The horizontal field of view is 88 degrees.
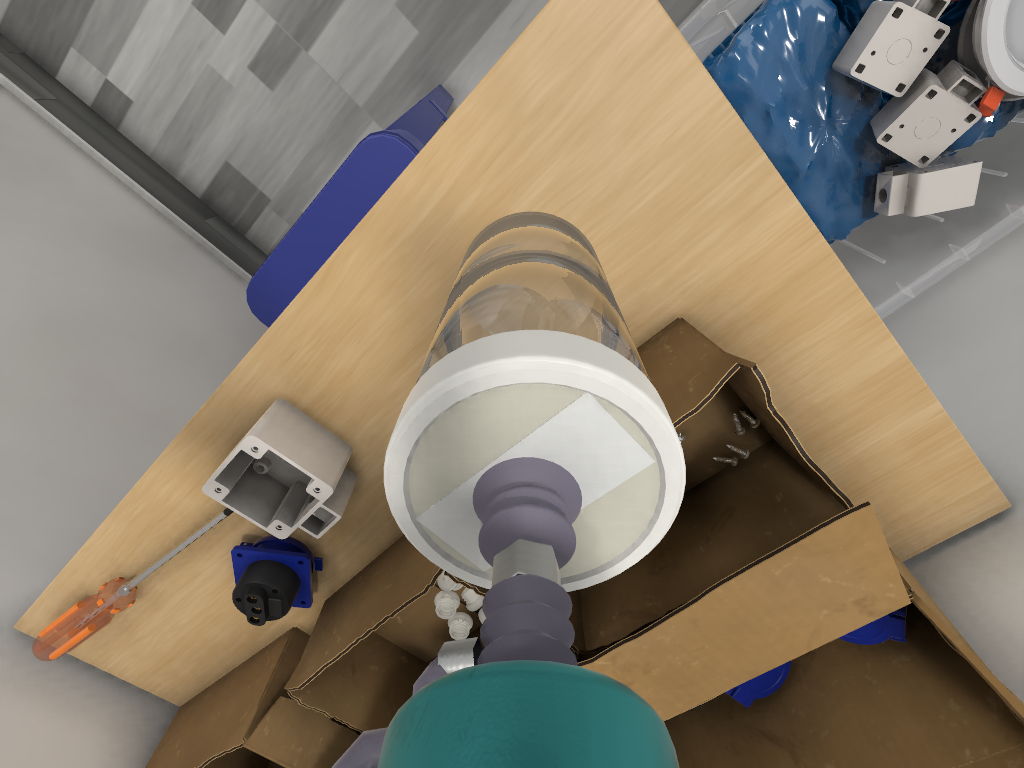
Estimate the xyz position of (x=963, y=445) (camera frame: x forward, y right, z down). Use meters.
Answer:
(0.314, 0.268, 0.037)

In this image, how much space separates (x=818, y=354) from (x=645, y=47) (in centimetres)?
18.0

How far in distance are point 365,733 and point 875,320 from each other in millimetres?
303

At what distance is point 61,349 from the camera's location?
0.607 metres

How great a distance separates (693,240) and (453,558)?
20.1 cm

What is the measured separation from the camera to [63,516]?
19.80 inches

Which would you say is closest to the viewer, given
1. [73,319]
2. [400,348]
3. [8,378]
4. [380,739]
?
[380,739]

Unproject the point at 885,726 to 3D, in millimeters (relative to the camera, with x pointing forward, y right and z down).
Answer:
(306, 216, 198)

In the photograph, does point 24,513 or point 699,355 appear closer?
point 699,355

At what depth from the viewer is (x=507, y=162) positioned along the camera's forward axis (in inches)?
9.61

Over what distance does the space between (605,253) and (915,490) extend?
0.254 meters

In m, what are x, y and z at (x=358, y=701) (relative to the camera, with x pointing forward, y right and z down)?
(0.359, -0.104, 0.215)

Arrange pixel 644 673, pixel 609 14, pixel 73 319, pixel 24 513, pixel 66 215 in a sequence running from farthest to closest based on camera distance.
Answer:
pixel 66 215 > pixel 73 319 > pixel 24 513 > pixel 644 673 > pixel 609 14

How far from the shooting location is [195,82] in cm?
88.9

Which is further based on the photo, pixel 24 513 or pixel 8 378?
pixel 8 378

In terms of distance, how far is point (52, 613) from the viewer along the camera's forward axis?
404mm

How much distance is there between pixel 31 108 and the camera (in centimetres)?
81.8

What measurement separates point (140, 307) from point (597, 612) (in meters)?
0.740

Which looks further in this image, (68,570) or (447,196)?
(68,570)

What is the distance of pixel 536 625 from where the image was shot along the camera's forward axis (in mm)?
85

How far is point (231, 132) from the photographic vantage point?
925mm

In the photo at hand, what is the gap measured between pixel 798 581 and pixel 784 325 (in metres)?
0.132

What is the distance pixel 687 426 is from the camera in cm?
30.7
